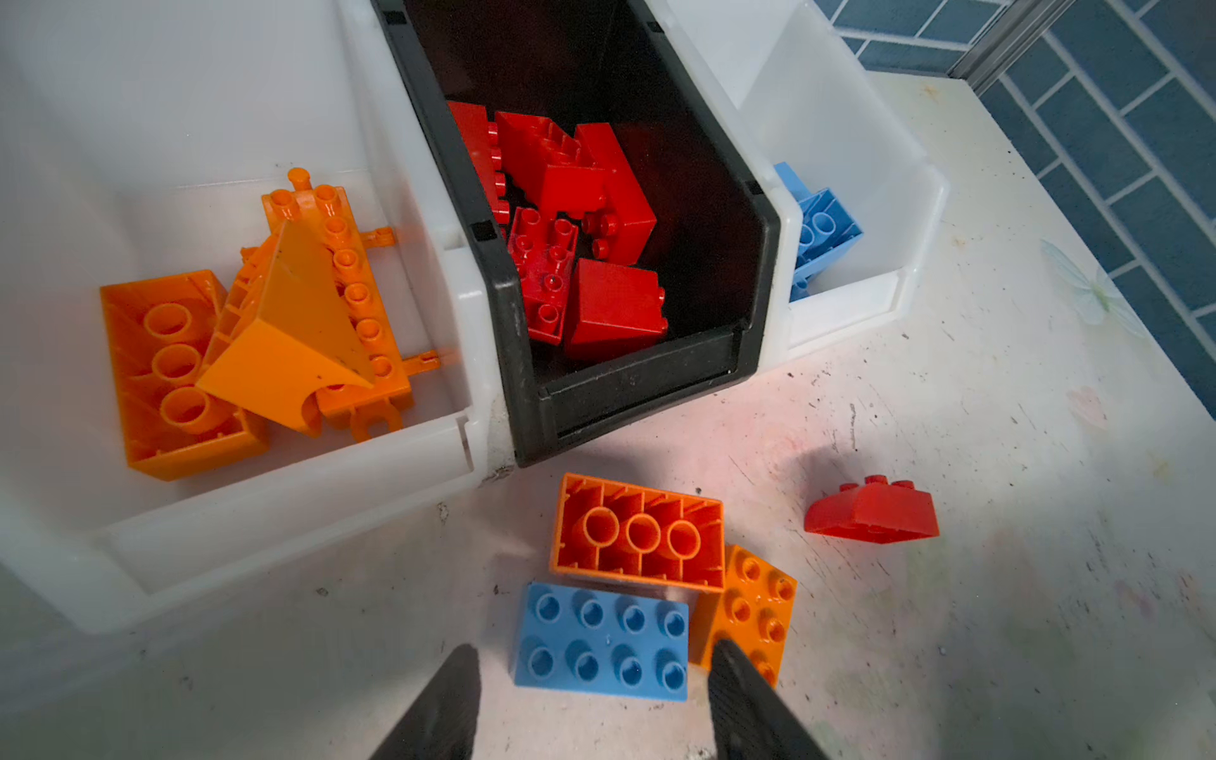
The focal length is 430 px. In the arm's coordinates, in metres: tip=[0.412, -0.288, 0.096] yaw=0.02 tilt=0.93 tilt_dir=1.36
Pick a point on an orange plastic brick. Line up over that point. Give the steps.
Orange plastic brick: pixel (635, 534)
Going straight down, the gripper lands at: (544, 635)
Error right in the image ≈ 0.031 m
Error up in the image ≈ 0.031 m
Image right, in the arm's axes = (cos(yaw), sin(yaw)) = (cos(0.02), sin(0.02)) = (1.000, 0.020)
Image up, in the arm's axes = (-sin(yaw), cos(yaw)) = (-0.020, 1.000)
Move = error right * image right + error up * image up = 0.031 * (1.000, 0.020) + 0.031 * (-0.020, 1.000) = (0.030, 0.032) m
Goal = tip + move = (0.412, -0.288) + (0.030, 0.032) = (0.442, -0.256) m
Length of the move = sqrt(0.030^2 + 0.032^2) = 0.044 m
Lined up before the move (within 0.02 m)? 0.044 >= 0.02, so no
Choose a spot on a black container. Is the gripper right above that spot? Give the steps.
Black container: pixel (576, 61)
Going straight down, the gripper lands at: (544, 635)
Error right in the image ≈ -0.002 m
Error up in the image ≈ 0.244 m
Image right, in the arm's axes = (cos(yaw), sin(yaw)) = (cos(0.02), sin(0.02)) = (1.000, 0.020)
Image up, in the arm's axes = (-sin(yaw), cos(yaw)) = (-0.020, 1.000)
Move = error right * image right + error up * image up = -0.002 * (1.000, 0.020) + 0.244 * (-0.020, 1.000) = (-0.007, 0.244) m
Goal = tip + move = (0.412, -0.288) + (-0.007, 0.244) = (0.405, -0.044) m
Length of the move = sqrt((-0.007)^2 + 0.244^2) = 0.244 m
Lined up (within 0.02 m)? 0.244 >= 0.02, so no
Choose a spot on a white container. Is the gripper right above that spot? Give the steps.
White container: pixel (166, 104)
Going straight down, the gripper lands at: (544, 635)
Error right in the image ≈ -0.156 m
Error up in the image ≈ 0.172 m
Image right, in the arm's axes = (cos(yaw), sin(yaw)) = (cos(0.02), sin(0.02)) = (1.000, 0.020)
Image up, in the arm's axes = (-sin(yaw), cos(yaw)) = (-0.020, 1.000)
Move = error right * image right + error up * image up = -0.156 * (1.000, 0.020) + 0.172 * (-0.020, 1.000) = (-0.159, 0.169) m
Goal = tip + move = (0.412, -0.288) + (-0.159, 0.169) = (0.253, -0.119) m
Length of the move = sqrt((-0.159)^2 + 0.169^2) = 0.232 m
Lined up (within 0.02 m)? 0.232 >= 0.02, so no
